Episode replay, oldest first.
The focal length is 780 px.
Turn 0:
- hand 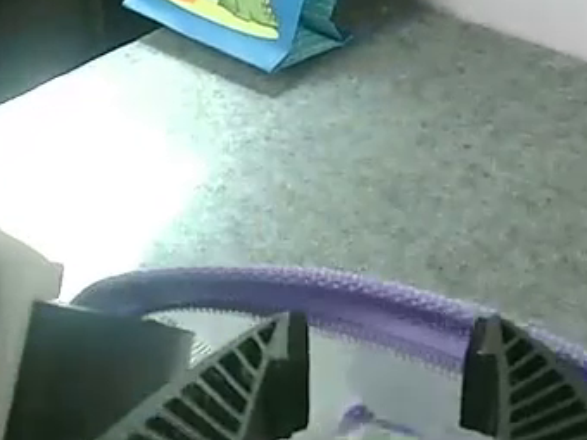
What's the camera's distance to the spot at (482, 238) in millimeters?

417 millimeters

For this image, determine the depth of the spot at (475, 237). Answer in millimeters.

419 millimeters

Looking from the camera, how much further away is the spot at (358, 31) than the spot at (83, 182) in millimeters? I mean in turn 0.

83 millimeters

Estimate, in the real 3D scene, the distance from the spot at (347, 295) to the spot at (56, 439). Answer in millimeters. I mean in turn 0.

60 millimeters

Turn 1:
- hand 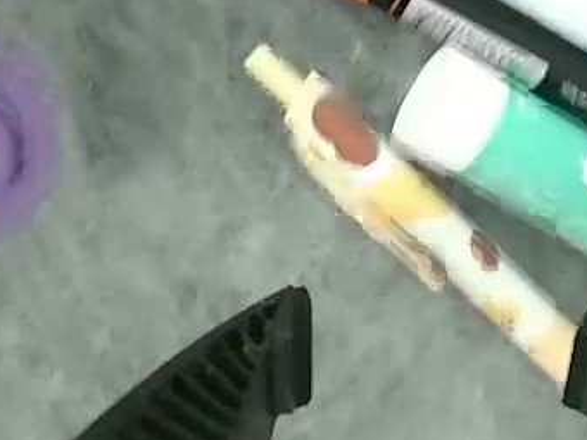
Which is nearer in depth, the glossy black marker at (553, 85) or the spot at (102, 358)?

The glossy black marker at (553, 85)

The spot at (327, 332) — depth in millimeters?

165 millimeters

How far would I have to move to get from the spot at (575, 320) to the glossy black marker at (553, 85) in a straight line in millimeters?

53 millimeters

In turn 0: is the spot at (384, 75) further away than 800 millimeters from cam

No

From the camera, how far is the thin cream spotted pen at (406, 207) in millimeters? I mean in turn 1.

147 millimeters

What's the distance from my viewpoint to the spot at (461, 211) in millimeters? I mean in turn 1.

157 millimeters

